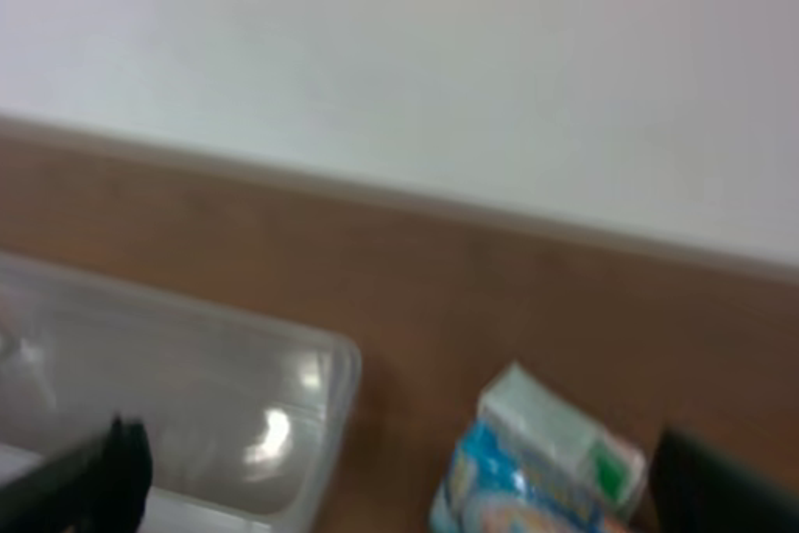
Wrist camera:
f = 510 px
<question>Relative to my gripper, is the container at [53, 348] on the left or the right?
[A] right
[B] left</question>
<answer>B</answer>
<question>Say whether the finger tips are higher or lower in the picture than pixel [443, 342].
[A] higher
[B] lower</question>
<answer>B</answer>
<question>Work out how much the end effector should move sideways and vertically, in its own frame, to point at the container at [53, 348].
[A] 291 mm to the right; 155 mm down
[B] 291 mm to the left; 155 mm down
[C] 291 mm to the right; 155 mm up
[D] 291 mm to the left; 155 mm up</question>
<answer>B</answer>
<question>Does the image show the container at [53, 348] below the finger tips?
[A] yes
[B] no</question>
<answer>B</answer>
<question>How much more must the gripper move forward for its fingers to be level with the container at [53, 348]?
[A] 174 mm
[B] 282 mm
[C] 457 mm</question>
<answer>B</answer>
